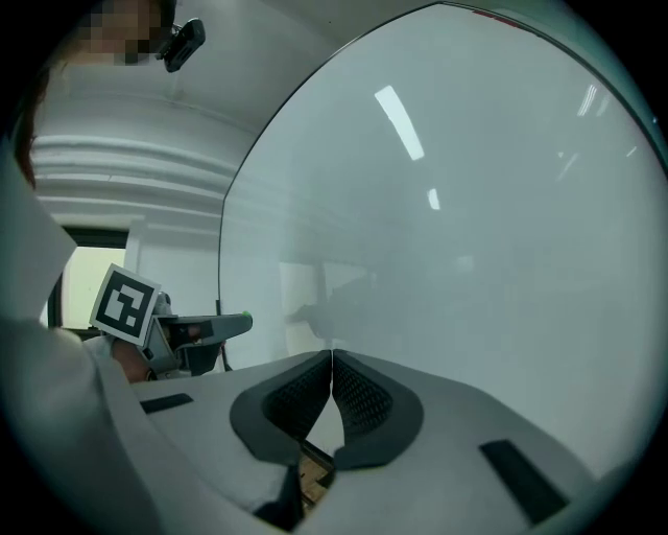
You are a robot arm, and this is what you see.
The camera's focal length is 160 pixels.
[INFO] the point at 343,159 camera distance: 179 mm
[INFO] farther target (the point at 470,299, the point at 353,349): the point at 353,349
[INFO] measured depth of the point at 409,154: 124 mm
